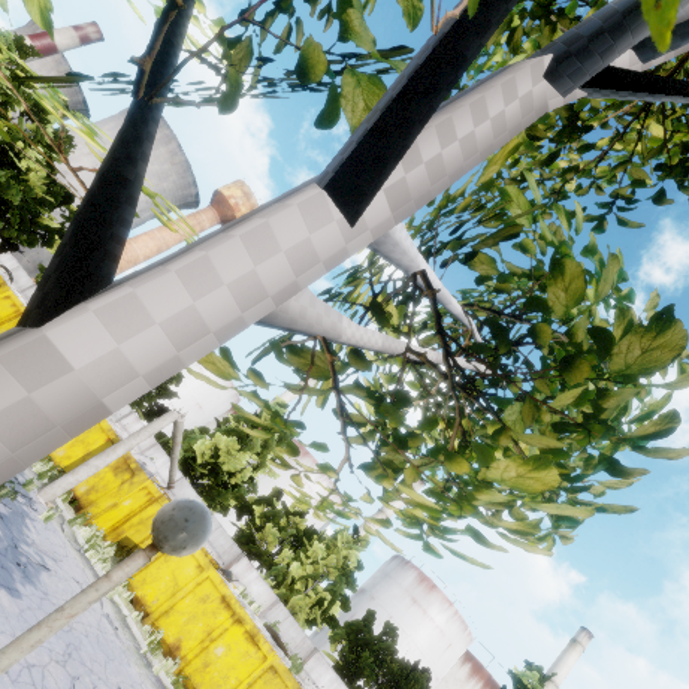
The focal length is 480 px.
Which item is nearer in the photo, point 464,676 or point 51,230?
point 51,230

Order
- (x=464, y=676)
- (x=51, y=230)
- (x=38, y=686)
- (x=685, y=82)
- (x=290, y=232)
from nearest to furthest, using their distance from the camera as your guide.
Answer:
(x=290, y=232) → (x=685, y=82) → (x=38, y=686) → (x=51, y=230) → (x=464, y=676)

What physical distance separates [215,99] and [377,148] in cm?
218

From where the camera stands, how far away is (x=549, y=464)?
59.8 inches

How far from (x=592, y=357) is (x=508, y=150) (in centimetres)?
106

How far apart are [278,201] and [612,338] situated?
118 centimetres

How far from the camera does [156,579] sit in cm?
1621

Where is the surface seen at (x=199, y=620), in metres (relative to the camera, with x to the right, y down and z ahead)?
(-4.70, 9.07, 15.25)

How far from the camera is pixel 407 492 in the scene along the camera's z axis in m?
2.19

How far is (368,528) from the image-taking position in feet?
9.19

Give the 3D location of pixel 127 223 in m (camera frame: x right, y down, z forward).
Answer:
(-0.51, -0.28, 1.24)

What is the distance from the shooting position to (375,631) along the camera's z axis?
46119mm

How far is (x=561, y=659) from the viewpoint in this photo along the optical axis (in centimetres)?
4308

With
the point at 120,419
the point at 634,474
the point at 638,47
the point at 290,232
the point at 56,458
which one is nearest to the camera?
the point at 290,232

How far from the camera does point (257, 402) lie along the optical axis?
2.25m

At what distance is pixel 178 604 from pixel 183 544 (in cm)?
1580

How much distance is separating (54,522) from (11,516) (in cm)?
336

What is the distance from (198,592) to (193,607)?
0.47 meters

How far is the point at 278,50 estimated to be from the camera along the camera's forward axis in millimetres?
2758

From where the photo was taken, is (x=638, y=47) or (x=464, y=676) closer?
(x=638, y=47)

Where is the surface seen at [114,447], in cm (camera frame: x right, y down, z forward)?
(-763, 354, 1651)

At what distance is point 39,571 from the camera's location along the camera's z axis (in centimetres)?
1109

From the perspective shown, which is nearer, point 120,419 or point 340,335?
point 340,335
